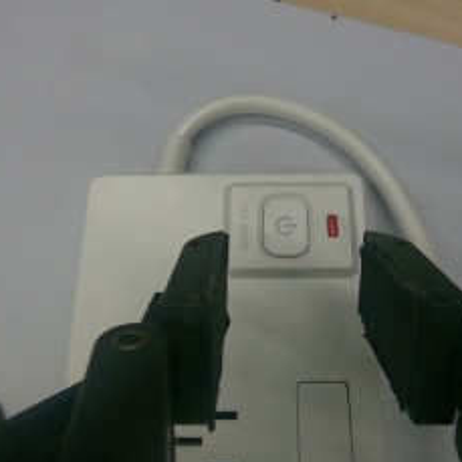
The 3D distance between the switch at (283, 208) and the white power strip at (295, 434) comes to 6.1 cm.
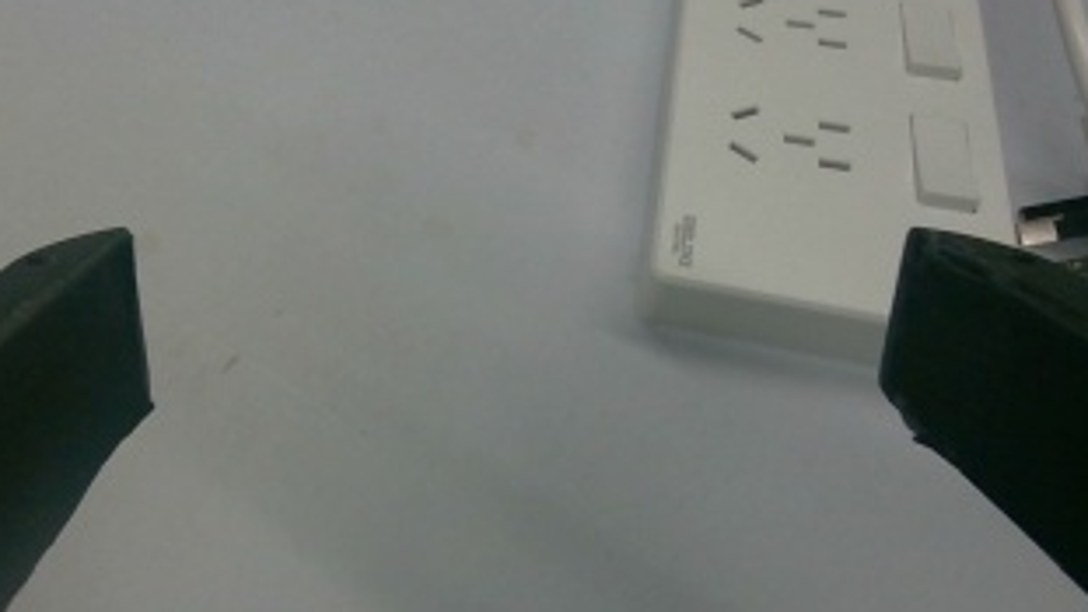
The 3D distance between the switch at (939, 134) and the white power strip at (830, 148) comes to 2.8 cm.
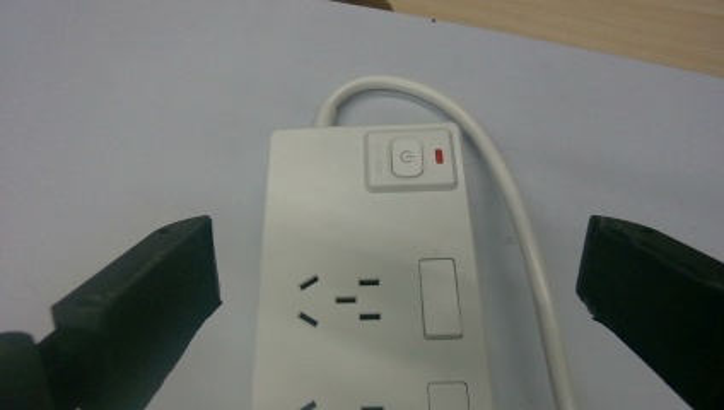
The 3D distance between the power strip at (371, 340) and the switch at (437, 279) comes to 3.3 cm.
